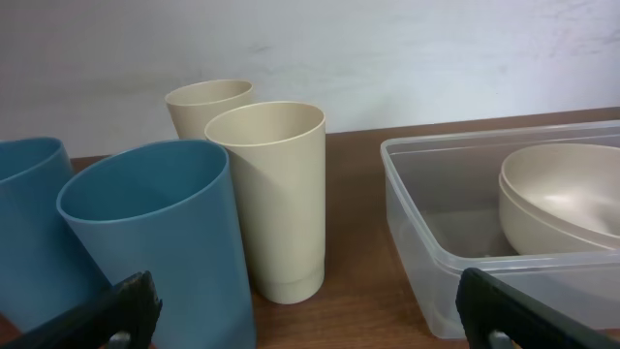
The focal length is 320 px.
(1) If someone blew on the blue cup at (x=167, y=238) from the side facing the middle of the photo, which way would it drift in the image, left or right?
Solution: left
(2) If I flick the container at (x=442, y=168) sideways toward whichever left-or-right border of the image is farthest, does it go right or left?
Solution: left
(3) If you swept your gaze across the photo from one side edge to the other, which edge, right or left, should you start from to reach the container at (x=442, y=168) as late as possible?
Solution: left
